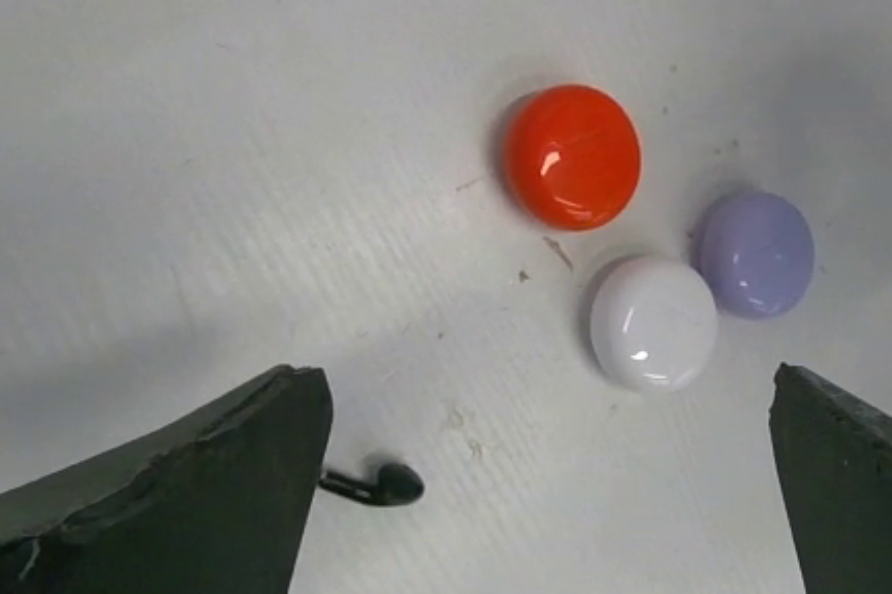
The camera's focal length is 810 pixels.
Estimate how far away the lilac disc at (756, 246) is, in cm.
30.5
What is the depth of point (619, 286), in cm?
27.9
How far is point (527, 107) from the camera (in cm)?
26.3
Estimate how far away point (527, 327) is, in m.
0.279
